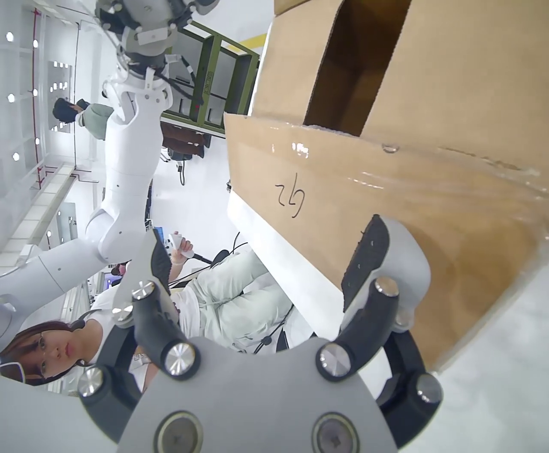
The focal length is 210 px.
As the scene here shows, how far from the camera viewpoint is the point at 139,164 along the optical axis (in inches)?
14.74

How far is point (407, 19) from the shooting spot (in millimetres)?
113

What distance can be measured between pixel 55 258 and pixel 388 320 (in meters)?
0.540

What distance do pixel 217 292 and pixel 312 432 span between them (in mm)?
911

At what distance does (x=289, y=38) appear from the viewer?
0.206 m

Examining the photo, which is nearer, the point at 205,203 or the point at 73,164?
the point at 205,203

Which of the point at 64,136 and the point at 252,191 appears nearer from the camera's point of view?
the point at 252,191

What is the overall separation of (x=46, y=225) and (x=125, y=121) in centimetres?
704.6

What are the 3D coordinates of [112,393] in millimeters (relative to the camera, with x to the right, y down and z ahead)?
(-45, 51, 54)

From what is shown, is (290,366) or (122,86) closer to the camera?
(290,366)

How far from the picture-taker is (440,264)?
90 millimetres

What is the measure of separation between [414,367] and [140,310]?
94mm

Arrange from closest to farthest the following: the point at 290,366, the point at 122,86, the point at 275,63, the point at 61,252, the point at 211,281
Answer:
the point at 290,366
the point at 275,63
the point at 122,86
the point at 61,252
the point at 211,281

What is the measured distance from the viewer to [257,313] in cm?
79.4

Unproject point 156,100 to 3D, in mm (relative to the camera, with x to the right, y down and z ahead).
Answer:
(-187, -198, 336)

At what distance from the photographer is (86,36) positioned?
4.406 metres

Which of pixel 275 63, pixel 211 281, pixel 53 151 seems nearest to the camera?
pixel 275 63

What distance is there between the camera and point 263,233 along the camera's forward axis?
0.552 metres

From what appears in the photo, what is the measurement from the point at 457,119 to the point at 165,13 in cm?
32.6

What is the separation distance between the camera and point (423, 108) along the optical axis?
111mm

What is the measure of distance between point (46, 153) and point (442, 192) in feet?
25.966

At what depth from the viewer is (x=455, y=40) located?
0.310 ft

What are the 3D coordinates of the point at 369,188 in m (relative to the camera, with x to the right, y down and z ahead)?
(0.058, -0.017, 0.114)
